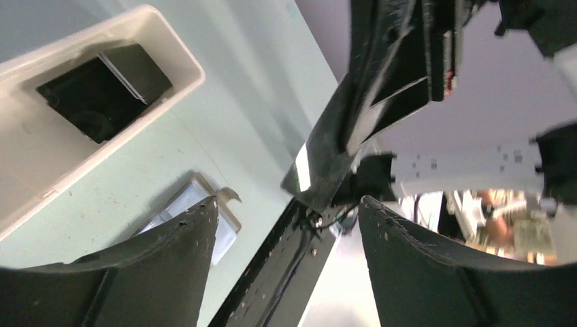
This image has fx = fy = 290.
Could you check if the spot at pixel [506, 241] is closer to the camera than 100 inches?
yes
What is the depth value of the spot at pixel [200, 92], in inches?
16.5
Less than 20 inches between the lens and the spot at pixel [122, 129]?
yes
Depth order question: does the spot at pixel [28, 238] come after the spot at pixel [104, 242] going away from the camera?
no
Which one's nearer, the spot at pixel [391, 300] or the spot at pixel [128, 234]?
spot at pixel [391, 300]
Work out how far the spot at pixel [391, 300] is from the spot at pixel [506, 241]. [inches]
67.9
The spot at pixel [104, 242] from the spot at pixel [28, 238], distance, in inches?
2.4
